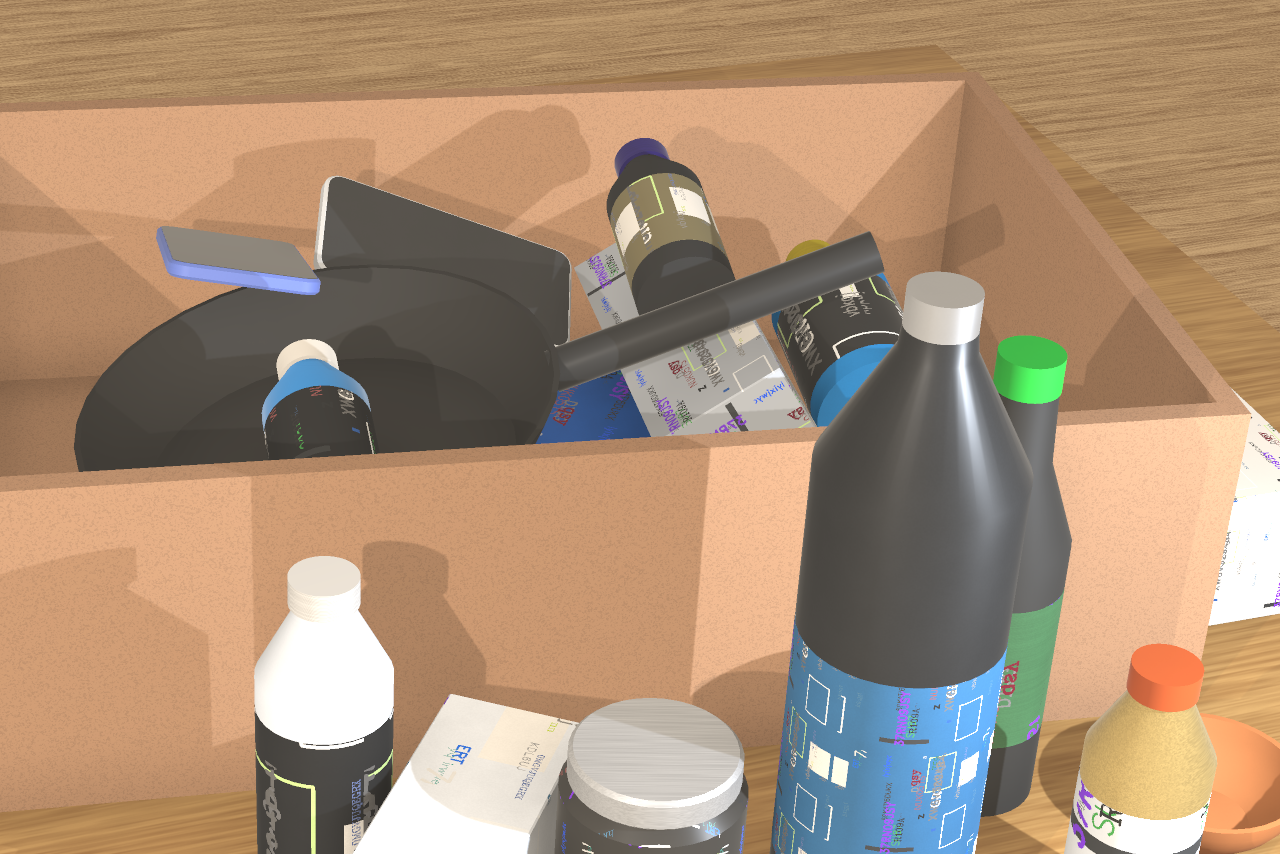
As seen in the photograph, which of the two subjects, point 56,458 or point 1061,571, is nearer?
point 1061,571

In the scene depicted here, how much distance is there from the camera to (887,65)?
6.583 ft

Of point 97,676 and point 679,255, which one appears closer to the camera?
point 97,676

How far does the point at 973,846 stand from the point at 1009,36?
3.093 metres

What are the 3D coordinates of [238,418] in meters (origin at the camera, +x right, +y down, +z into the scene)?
(-0.207, -0.004, 1.368)

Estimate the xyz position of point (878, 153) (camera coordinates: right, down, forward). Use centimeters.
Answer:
(14.1, -16.1, 156.7)

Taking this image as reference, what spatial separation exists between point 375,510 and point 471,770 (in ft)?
0.397

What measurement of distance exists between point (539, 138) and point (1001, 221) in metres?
0.267

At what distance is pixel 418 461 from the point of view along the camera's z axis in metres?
1.154

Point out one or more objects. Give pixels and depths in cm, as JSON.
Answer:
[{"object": "bottle", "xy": [1146, 763], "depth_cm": 109.4}, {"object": "phone", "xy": [235, 260], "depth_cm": 133.9}]

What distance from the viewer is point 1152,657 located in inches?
43.27

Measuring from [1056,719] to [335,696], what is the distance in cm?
39.3

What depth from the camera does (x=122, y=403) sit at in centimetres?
134.0

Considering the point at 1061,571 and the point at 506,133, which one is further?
the point at 506,133

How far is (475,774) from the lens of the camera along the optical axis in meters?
1.130

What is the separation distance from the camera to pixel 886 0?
4.193m

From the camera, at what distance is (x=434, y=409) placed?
1.355 metres

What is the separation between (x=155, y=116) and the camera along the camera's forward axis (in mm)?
1458
